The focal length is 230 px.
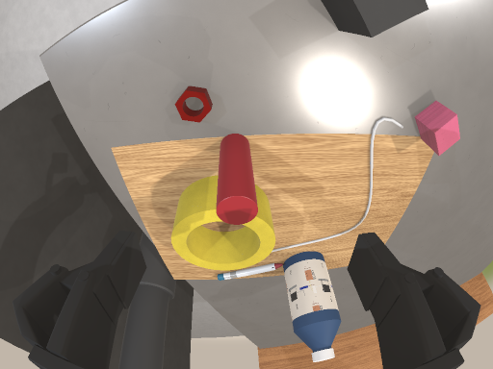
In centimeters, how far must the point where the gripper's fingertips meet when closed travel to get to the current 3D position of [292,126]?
14.2

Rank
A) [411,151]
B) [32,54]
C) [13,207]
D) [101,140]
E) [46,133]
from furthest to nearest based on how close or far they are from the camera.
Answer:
[32,54]
[46,133]
[13,207]
[411,151]
[101,140]

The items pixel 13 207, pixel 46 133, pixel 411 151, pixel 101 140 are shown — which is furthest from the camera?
pixel 46 133

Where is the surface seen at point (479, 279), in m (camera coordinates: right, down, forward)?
(1.290, 0.529, 0.736)

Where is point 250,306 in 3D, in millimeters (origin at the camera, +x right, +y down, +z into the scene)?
(10, 280, 480)

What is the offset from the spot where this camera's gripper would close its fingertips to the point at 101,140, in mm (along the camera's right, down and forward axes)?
(-144, -75, 101)

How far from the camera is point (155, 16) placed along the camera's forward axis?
0.133 m

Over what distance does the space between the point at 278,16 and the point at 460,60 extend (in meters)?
0.206

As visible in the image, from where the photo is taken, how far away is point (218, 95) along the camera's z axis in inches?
7.13

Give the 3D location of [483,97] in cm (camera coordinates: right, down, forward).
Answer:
(30.5, -11.2, 17.2)

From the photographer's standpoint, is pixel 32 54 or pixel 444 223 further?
pixel 32 54

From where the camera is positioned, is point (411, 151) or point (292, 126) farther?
point (411, 151)

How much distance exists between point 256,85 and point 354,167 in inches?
5.55

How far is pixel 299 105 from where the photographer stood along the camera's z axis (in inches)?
7.48

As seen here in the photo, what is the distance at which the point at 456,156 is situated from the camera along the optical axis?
0.762 feet

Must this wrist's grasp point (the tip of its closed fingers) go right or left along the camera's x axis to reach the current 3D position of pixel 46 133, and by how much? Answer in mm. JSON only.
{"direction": "left", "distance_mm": 531}

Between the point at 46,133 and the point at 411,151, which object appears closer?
the point at 411,151

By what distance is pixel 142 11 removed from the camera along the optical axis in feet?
0.424

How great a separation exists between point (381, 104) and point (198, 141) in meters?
0.179

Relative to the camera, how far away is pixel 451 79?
0.539 ft

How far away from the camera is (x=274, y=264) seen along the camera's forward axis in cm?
34.5

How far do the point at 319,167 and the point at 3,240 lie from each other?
1.933 feet

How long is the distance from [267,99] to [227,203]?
0.097 meters

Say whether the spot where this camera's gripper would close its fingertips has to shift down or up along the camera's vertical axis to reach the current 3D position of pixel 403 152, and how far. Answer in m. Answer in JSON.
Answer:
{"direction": "up", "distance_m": 0.067}

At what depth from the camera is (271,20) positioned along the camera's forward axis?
0.142 metres

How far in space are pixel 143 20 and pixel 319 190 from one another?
0.792ft

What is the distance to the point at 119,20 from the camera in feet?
0.426
